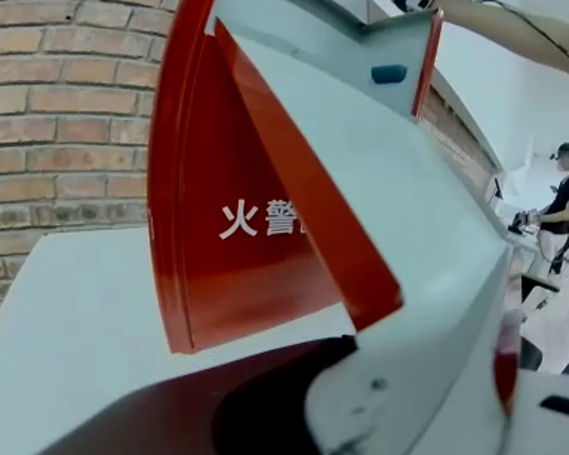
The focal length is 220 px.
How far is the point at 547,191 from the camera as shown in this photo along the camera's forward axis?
2.29 m

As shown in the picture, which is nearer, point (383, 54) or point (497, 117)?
point (383, 54)

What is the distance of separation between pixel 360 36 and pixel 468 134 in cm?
152.2

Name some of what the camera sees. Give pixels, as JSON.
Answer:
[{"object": "door panel", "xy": [415, 289]}]

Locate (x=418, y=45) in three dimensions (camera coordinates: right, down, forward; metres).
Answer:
(0.195, -0.297, 0.253)

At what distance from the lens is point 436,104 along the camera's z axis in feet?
2.90

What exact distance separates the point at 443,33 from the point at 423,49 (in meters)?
0.69

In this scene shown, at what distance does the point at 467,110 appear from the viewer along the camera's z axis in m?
0.86

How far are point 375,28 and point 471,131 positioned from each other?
141.2 centimetres

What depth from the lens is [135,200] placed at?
49.4 cm

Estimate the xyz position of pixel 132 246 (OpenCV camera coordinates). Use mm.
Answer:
(-353, 44, 496)

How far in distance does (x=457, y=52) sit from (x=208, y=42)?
1131 mm

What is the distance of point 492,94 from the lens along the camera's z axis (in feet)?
3.07

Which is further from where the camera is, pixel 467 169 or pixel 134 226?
pixel 467 169

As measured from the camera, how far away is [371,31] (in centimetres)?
33.0

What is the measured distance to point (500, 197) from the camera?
186.0 cm

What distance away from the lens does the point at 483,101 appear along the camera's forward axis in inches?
35.95

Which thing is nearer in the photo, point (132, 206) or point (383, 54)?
point (383, 54)
